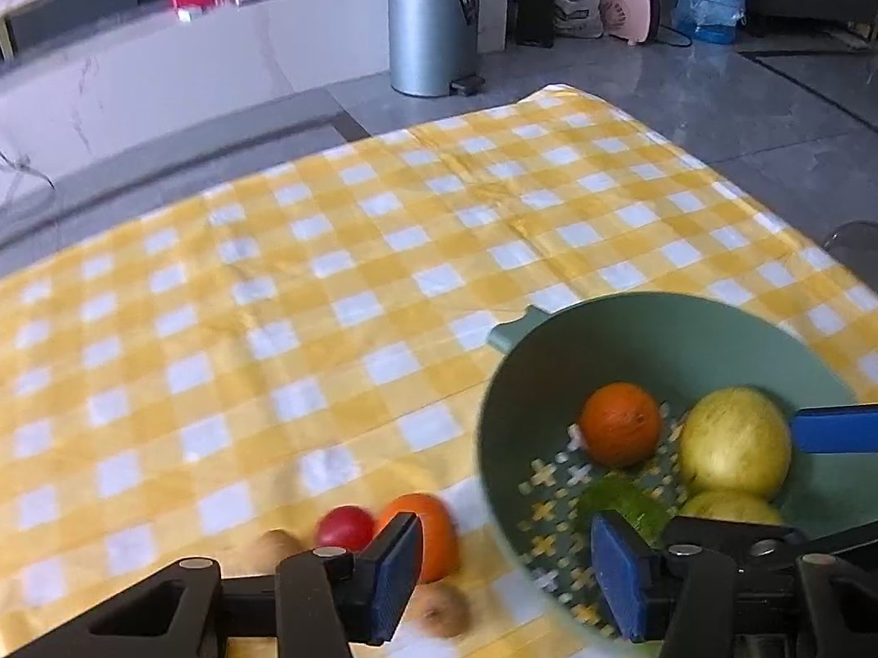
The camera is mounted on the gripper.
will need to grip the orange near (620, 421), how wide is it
43mm.
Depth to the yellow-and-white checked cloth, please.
379mm.
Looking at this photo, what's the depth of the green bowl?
330mm.
